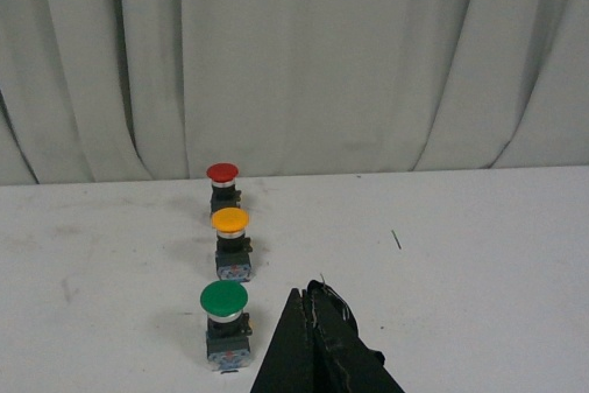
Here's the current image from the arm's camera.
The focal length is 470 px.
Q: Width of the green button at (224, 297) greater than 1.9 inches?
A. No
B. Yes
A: A
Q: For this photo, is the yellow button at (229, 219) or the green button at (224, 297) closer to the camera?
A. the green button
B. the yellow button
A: A
